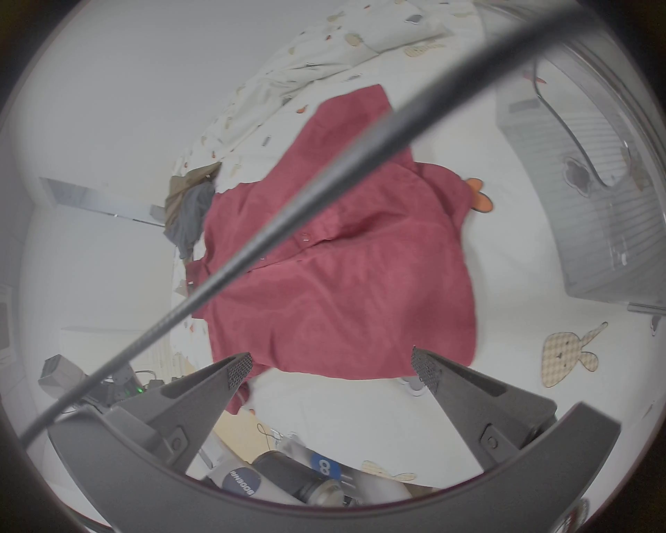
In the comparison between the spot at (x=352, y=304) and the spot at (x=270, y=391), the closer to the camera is the spot at (x=352, y=304).
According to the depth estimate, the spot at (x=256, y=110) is 44.7 cm from the camera.
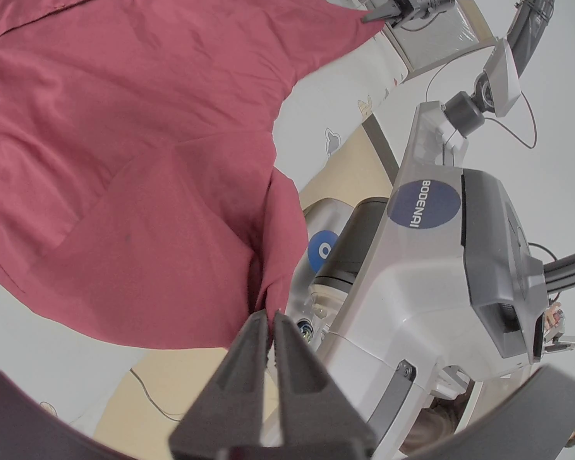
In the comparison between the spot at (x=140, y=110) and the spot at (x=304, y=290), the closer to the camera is the spot at (x=140, y=110).
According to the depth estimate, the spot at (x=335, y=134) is 26.4 cm from the camera.
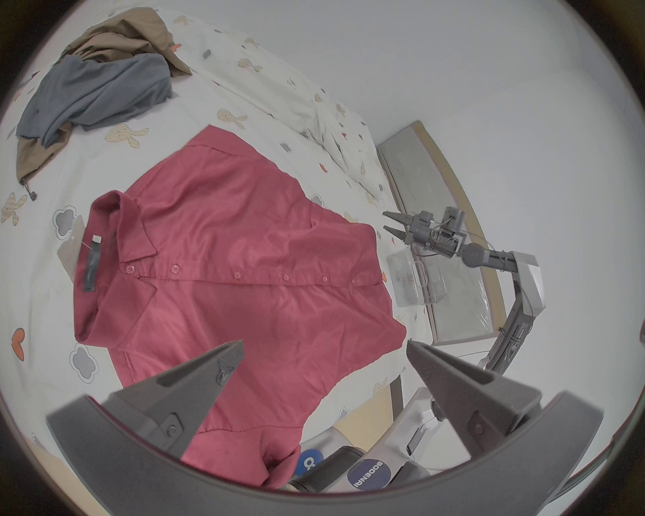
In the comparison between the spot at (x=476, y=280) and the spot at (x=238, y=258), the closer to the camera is the spot at (x=238, y=258).
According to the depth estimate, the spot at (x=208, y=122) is 28.0 cm from the camera.
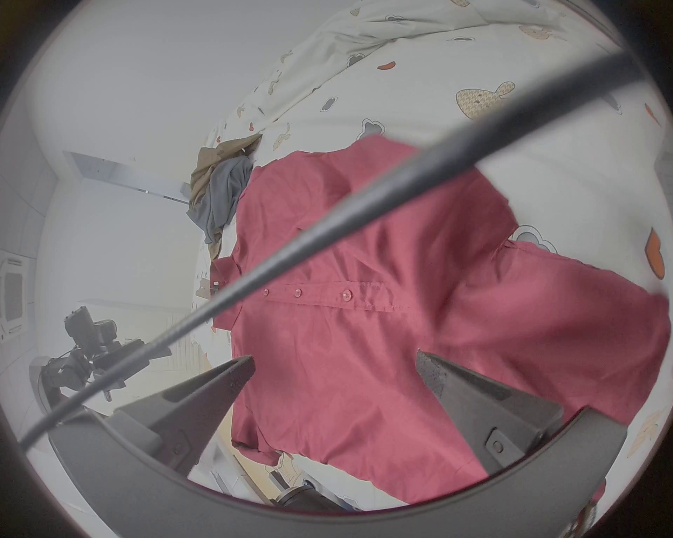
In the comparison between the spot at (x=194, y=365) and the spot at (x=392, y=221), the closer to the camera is the spot at (x=392, y=221).
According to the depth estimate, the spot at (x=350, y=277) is 18.4 cm from the camera.
